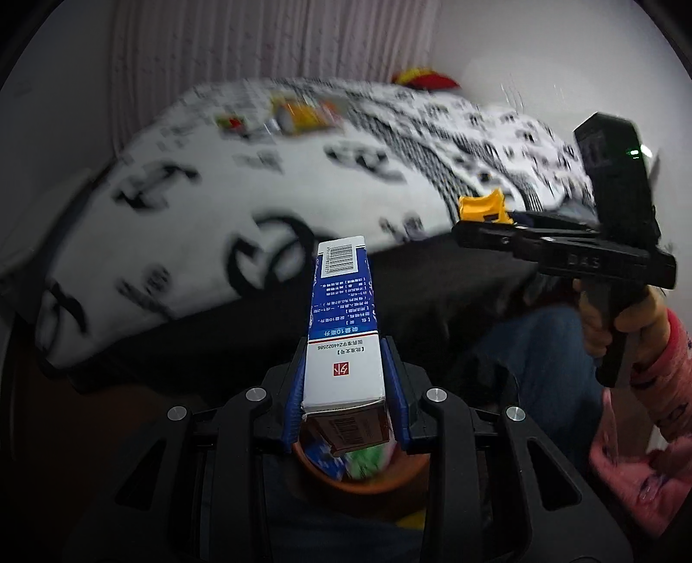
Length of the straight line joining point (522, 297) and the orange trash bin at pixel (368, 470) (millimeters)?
556 mm
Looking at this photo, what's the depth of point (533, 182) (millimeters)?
479 mm
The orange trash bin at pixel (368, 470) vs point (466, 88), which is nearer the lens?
the orange trash bin at pixel (368, 470)
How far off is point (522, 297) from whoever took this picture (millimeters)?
592 mm
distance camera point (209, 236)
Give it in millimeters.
216 mm
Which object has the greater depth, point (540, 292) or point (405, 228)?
point (540, 292)
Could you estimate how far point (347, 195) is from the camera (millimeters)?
280 mm
